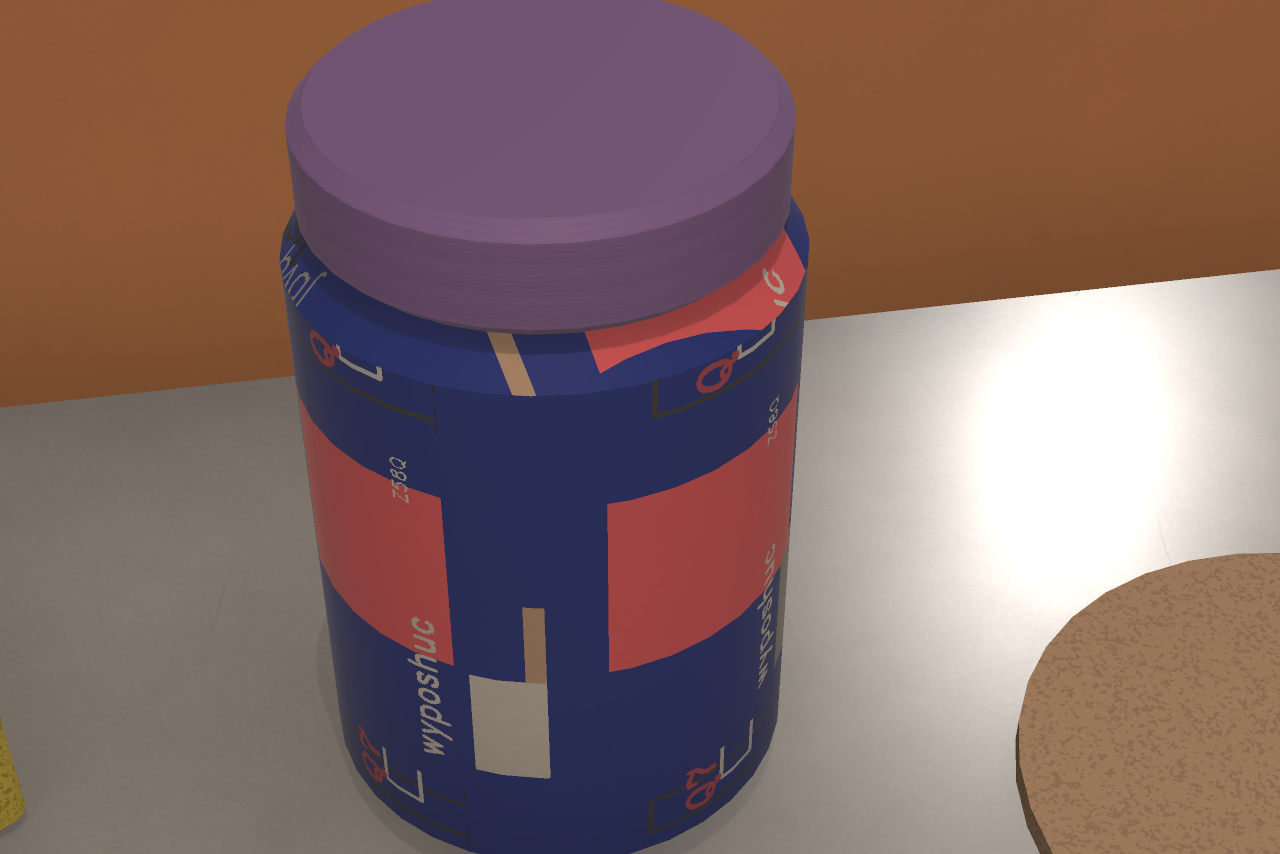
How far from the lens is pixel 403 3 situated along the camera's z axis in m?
0.318

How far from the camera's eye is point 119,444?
34.2 cm

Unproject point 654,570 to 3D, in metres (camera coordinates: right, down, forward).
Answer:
(0.002, 0.017, 0.233)

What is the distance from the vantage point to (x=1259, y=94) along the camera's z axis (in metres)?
0.361

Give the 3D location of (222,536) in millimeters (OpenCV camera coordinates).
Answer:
(-69, 18, 323)

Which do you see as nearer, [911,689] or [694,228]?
[694,228]

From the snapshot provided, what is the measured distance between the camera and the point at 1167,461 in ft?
1.114

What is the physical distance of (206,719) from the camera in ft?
0.954

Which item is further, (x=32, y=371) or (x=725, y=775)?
(x=32, y=371)

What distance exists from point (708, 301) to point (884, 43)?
0.442 ft

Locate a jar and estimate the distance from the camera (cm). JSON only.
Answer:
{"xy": [549, 410], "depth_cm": 21.5}

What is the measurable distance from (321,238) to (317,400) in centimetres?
2.2

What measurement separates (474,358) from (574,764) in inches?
2.48

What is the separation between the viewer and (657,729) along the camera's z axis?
251mm

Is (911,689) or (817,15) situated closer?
(911,689)

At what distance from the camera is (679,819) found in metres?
0.264

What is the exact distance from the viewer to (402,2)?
1.042ft

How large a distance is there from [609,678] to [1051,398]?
0.464ft
